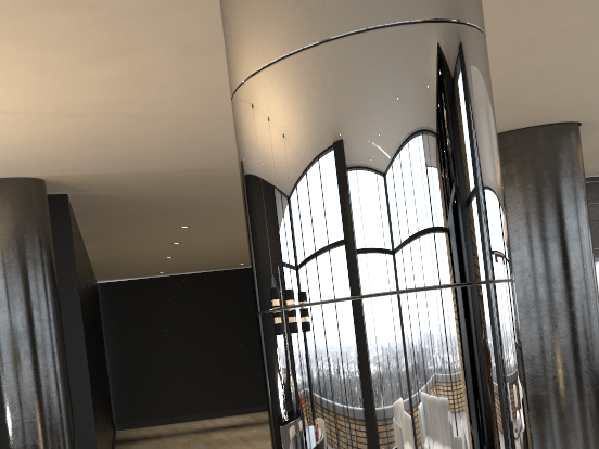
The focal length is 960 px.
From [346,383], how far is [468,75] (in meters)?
0.76

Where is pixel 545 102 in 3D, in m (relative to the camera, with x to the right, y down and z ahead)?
(1.62, -0.80, 6.44)

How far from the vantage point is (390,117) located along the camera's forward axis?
7.16ft

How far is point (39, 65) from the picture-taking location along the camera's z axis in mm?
4390

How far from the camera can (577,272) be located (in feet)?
23.3

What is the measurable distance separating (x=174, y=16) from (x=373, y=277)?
2135 mm

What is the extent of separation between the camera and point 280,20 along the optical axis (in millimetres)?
2355

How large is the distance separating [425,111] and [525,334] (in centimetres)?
530

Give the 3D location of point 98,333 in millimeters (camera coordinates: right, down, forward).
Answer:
(-2722, 1473, 12883)

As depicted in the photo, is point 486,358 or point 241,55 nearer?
point 486,358

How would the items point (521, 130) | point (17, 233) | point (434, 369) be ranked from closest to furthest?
point (434, 369)
point (17, 233)
point (521, 130)

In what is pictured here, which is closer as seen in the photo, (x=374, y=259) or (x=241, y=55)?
(x=374, y=259)

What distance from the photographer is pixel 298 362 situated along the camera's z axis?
7.65ft

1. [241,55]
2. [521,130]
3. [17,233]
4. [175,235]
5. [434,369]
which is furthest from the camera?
[175,235]

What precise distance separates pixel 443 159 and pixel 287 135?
40 centimetres

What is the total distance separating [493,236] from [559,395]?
5192 millimetres

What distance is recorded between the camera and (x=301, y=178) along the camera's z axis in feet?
7.57

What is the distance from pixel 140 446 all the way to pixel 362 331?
40.8 feet

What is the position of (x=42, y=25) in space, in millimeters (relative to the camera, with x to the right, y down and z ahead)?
(-1008, -775, 3887)

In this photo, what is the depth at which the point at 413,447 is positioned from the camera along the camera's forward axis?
6.92 ft

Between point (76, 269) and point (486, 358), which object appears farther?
point (76, 269)

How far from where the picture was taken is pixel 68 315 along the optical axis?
24.9 ft

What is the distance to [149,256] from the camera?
13709 millimetres
